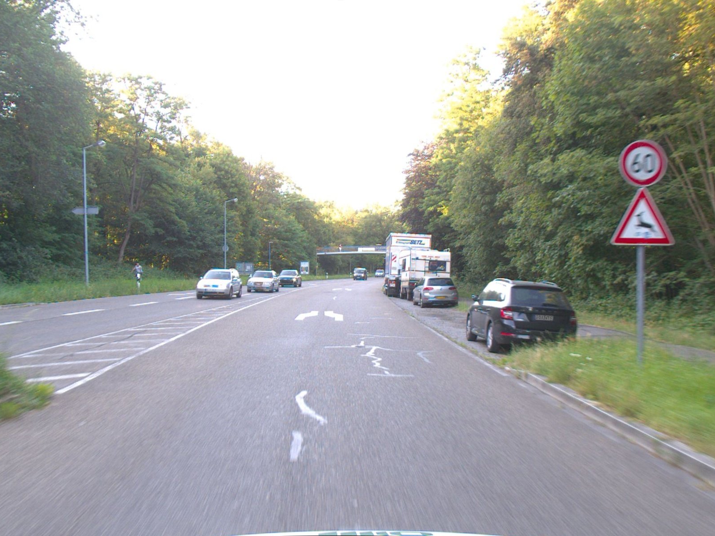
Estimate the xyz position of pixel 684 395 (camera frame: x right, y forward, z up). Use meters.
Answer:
(3.10, 6.94, -1.16)

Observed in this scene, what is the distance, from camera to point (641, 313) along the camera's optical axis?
2164 cm

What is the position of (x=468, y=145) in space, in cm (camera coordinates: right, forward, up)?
(715, 4666, 754)

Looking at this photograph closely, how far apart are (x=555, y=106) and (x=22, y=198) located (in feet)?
111

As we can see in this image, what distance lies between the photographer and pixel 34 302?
92.9 ft

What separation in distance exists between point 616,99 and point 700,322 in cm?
656

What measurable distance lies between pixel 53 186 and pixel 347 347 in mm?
33598

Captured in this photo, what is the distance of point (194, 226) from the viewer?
7215cm

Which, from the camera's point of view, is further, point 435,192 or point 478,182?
point 435,192

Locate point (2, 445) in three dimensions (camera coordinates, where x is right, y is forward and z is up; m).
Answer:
(-3.05, 6.12, -1.46)

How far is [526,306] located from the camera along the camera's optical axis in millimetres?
14042

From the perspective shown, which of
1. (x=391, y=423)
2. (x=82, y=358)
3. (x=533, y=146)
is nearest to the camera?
(x=391, y=423)

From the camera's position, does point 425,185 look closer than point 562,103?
No

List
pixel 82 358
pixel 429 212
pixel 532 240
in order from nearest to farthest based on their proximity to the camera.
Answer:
pixel 82 358 < pixel 532 240 < pixel 429 212

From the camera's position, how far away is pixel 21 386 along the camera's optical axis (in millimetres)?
7973

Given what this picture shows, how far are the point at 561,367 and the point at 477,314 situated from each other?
6.98m

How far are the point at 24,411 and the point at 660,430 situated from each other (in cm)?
622

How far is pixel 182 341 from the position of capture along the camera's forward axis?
15.3 meters

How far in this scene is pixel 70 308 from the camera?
2662 cm

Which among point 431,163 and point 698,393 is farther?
point 431,163

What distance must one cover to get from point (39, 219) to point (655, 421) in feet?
141

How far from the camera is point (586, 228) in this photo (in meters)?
25.6

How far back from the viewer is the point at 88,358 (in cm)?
1216
